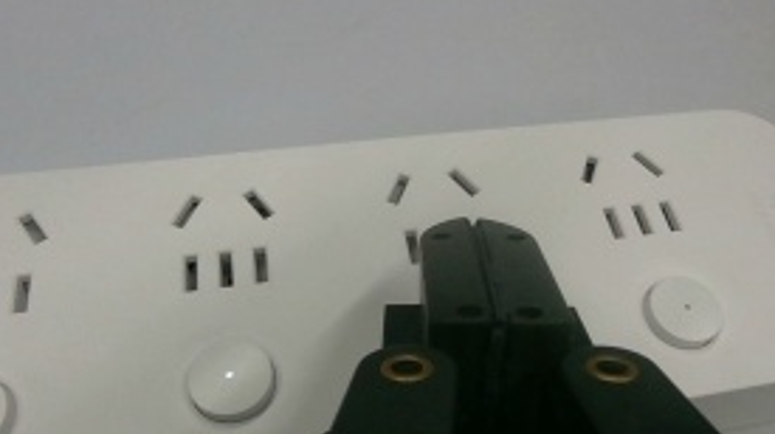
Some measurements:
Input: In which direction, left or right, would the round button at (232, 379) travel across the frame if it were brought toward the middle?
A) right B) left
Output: A
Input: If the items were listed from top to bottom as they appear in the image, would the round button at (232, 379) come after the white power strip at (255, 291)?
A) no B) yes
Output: B
